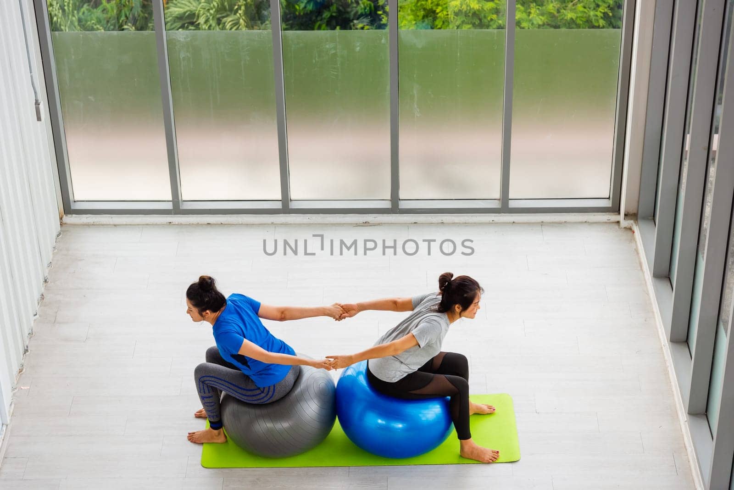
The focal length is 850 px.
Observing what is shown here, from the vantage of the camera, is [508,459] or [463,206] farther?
[463,206]

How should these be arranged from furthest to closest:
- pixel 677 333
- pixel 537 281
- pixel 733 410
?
pixel 537 281, pixel 677 333, pixel 733 410

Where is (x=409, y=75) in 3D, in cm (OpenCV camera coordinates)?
(32, -125, 625)

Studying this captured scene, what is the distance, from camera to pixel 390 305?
420 centimetres

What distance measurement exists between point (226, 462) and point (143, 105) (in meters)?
3.15

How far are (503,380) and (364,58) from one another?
8.74 ft

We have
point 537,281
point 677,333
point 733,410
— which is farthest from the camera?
point 537,281

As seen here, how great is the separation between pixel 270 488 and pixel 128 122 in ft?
11.2

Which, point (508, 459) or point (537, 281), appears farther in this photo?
point (537, 281)

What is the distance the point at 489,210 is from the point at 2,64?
359 cm

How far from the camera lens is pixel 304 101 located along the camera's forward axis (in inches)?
250

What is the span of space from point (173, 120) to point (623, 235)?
11.4 feet

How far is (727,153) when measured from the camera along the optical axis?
12.4 feet

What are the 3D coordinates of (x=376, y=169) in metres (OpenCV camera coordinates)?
(0.08, -0.58, 6.54)

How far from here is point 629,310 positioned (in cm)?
544

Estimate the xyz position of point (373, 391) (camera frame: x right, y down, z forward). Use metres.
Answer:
(0.03, 0.72, 4.18)

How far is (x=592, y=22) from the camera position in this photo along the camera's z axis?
6.04 metres

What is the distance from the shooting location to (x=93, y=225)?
21.7ft

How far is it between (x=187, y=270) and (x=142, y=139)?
3.85ft

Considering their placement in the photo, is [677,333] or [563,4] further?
[563,4]

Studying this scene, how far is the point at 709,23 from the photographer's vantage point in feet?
14.5

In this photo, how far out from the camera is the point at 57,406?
15.6ft

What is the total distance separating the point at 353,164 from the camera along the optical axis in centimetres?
654
